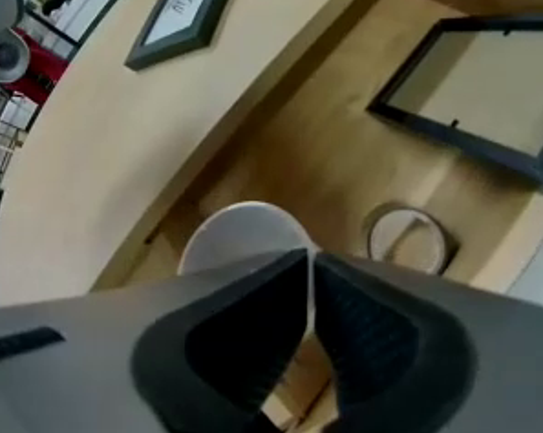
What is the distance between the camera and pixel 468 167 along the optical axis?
0.168 m

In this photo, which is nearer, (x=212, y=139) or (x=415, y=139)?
(x=212, y=139)

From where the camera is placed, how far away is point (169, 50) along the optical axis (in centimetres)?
19.0

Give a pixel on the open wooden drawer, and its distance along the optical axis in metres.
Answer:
(350, 110), 0.222 metres

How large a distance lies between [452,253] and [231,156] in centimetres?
22.2

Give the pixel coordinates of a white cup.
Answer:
[236, 234]

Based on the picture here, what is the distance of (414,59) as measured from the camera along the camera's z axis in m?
0.184

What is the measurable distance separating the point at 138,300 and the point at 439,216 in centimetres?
18.6

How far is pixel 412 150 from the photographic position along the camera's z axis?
0.631 ft

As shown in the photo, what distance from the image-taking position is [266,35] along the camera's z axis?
144mm

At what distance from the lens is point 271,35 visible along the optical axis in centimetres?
14.2

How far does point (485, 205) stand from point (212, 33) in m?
0.236

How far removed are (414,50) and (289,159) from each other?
0.152 m

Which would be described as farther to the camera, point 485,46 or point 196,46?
point 196,46

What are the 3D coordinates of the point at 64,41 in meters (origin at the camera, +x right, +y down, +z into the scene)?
(-2.110, -1.497, 2.064)

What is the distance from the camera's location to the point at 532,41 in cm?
9.8

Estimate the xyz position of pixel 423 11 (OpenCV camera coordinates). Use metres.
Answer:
(0.142, -0.185, 0.184)

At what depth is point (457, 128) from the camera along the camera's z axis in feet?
0.426

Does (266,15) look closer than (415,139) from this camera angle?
Yes
